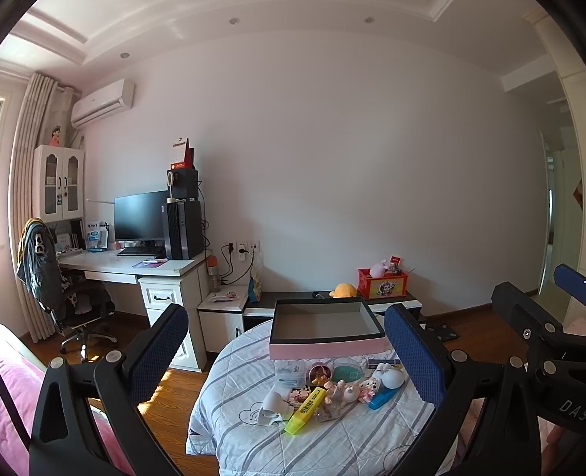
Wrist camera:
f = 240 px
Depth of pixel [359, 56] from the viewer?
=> Around 1.50 metres.
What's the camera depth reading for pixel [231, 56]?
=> Around 1.50 metres.
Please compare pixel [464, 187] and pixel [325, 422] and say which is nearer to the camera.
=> Pixel [325, 422].
